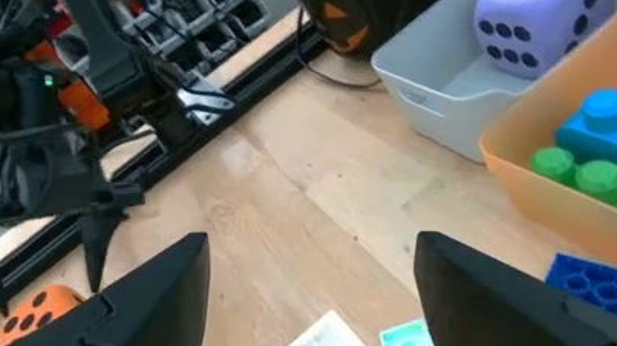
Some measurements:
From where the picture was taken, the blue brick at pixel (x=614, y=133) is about 32.2 cm away.
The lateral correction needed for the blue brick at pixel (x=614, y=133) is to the right.
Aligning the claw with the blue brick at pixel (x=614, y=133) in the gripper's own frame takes 22.0 cm right and 3.7 cm down.
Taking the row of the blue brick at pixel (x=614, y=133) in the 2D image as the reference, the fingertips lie below it.
